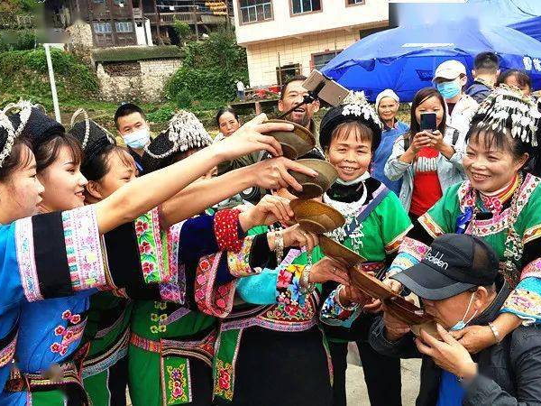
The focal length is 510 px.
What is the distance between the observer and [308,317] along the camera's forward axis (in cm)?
247

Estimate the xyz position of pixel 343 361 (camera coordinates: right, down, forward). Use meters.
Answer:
(0.42, 0.91, 2.93)

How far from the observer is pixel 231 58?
1250 inches

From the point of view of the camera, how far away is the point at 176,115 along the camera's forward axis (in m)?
3.11

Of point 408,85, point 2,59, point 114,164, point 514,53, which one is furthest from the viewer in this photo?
point 2,59

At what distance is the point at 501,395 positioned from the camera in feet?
5.65

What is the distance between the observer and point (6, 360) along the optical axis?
1.52 metres

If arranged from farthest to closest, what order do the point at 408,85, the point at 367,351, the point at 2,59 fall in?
the point at 2,59 > the point at 408,85 > the point at 367,351

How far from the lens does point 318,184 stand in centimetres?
172

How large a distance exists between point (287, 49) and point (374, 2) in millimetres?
5206

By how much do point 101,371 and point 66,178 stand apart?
42.8 inches

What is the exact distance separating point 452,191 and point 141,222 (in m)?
1.55

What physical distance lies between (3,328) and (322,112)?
14963mm

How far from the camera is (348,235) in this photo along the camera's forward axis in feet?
8.64

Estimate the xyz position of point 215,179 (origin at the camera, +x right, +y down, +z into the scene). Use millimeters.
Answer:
(-211, -89, 1949)

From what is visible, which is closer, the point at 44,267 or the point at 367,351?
the point at 44,267

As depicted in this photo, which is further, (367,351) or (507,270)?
(367,351)

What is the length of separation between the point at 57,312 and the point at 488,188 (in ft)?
6.04

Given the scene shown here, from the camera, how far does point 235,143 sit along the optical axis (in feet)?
5.23

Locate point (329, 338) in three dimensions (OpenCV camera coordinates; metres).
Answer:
(0.31, 0.72, 2.72)

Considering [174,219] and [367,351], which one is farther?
[367,351]

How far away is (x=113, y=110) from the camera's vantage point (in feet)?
95.0

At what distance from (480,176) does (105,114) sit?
27.2 m
